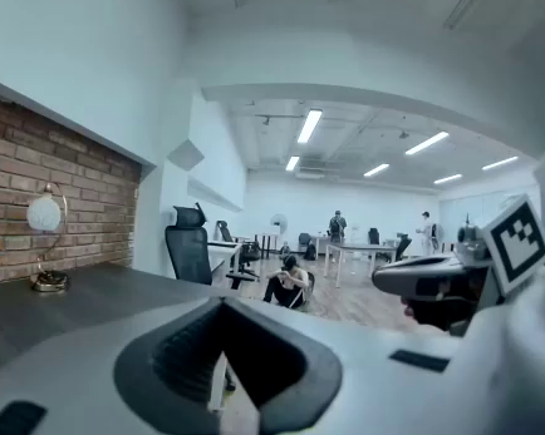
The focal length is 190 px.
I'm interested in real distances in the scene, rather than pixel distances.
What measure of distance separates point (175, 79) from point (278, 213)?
443.2 centimetres

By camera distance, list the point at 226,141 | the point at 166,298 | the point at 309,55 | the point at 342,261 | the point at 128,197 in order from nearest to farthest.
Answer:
1. the point at 166,298
2. the point at 128,197
3. the point at 309,55
4. the point at 226,141
5. the point at 342,261

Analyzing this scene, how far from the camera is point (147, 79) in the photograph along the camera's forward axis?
838 mm

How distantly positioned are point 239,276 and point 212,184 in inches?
57.47

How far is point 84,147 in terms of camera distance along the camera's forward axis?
0.596 meters

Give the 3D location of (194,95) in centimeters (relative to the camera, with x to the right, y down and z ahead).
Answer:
(-54.2, -91.4, 115.3)

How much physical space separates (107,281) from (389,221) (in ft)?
22.135

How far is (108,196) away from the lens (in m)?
0.815

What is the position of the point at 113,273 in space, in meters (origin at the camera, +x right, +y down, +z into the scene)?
(-0.761, 0.300, 0.703)

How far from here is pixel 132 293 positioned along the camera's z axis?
22.81 inches

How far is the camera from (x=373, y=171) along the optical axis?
5.532m

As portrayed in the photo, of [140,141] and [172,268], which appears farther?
[172,268]

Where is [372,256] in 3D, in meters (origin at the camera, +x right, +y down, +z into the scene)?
(2.287, 0.882, 4.259)

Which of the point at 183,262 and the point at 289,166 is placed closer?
the point at 183,262

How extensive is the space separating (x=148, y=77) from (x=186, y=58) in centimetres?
65.5

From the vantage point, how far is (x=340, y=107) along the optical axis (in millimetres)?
3158

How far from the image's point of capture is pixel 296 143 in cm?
471.1

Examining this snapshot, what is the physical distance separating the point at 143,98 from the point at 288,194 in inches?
185.02

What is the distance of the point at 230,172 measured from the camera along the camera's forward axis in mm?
3524

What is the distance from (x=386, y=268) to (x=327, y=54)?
1.801m

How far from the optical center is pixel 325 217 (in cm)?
549.3

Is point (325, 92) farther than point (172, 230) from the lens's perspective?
Yes

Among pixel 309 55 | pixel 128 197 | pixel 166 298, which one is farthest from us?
pixel 309 55
